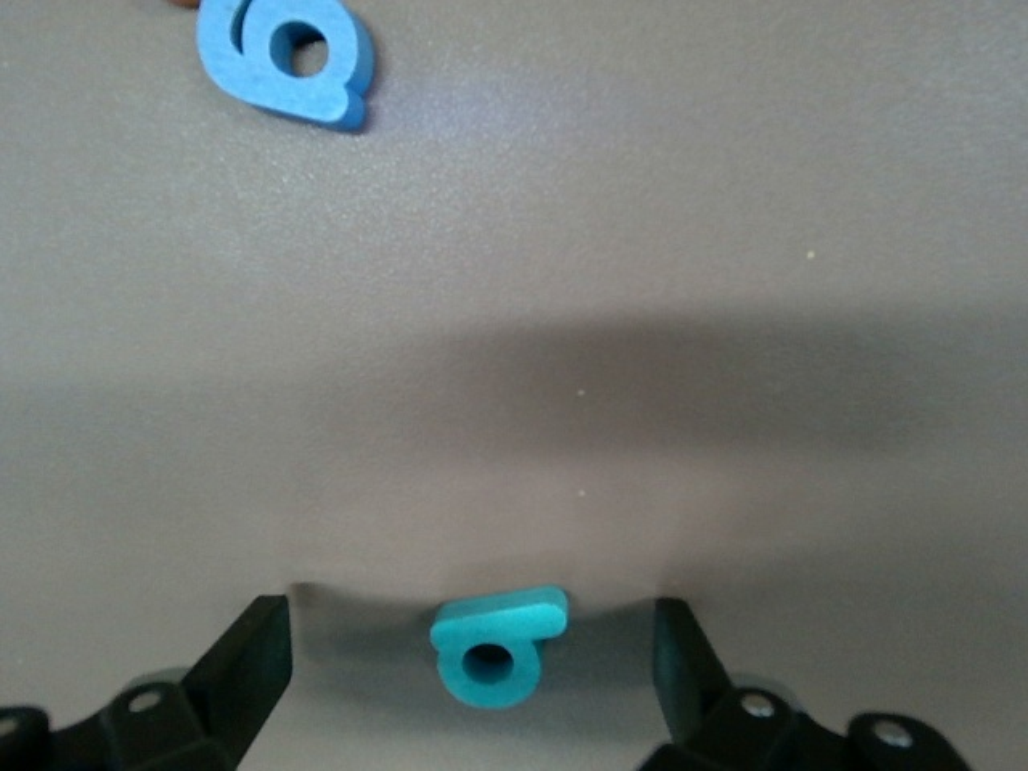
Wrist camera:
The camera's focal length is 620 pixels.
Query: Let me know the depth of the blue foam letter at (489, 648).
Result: 14.8 cm
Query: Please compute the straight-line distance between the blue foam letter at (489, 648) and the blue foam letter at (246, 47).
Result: 14.0 cm
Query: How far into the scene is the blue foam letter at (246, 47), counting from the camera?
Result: 12.1 cm
